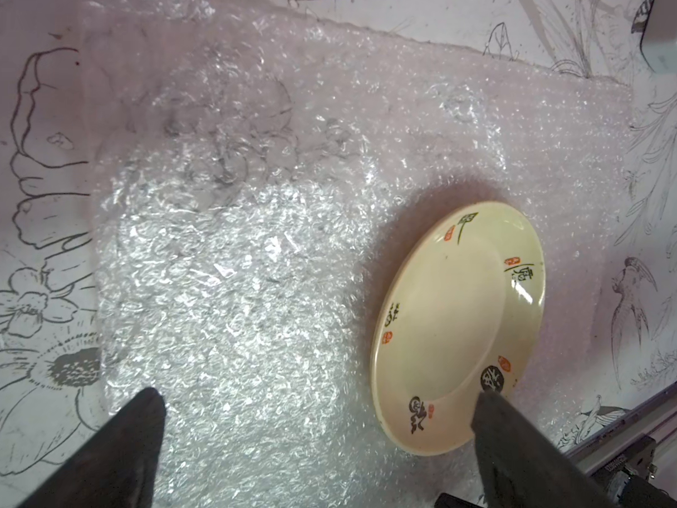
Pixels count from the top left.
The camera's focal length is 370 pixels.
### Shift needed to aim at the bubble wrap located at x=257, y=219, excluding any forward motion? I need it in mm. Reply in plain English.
You'd go 31 mm to the left and 4 mm up.

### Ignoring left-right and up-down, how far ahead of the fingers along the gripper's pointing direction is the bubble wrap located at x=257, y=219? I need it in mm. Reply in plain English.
That'd be 85 mm.

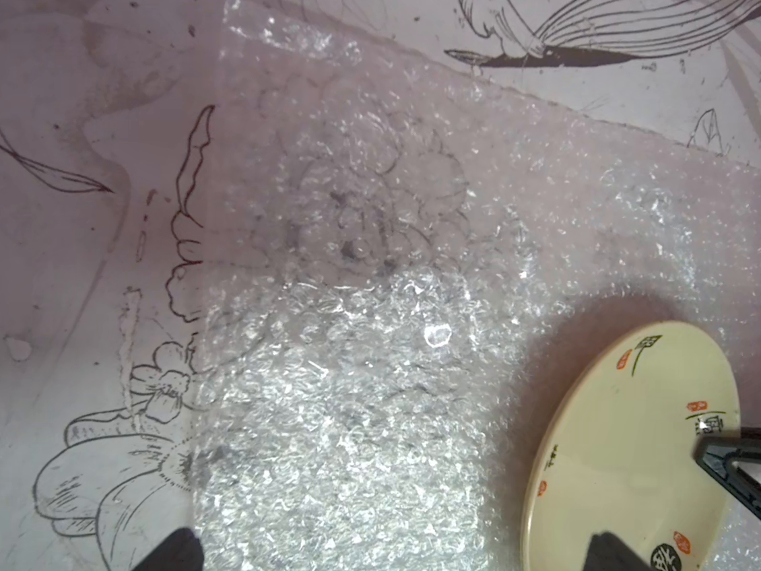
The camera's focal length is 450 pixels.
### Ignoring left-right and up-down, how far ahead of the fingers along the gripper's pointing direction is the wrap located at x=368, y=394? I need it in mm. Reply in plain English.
That'd be 75 mm.

